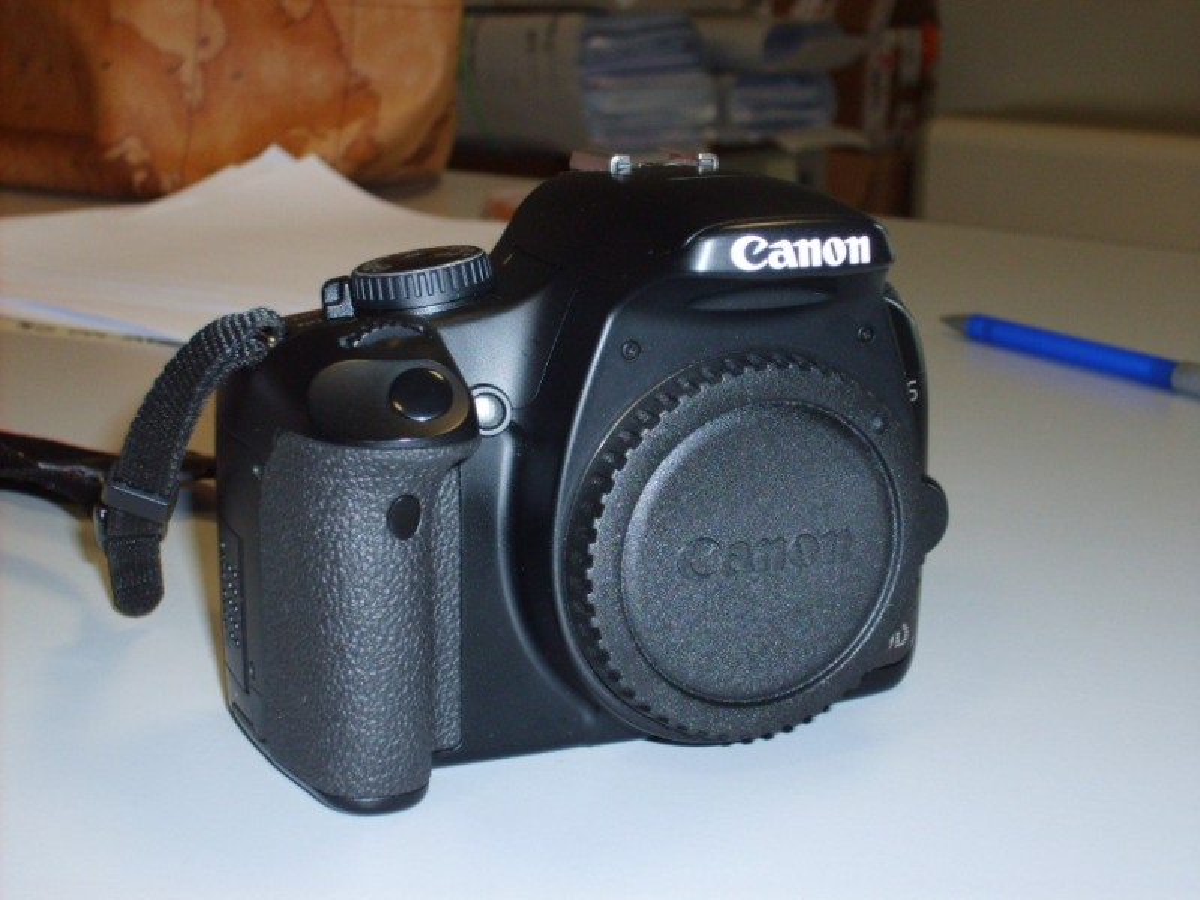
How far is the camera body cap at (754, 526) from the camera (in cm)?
36.0
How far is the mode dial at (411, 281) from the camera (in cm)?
36.9
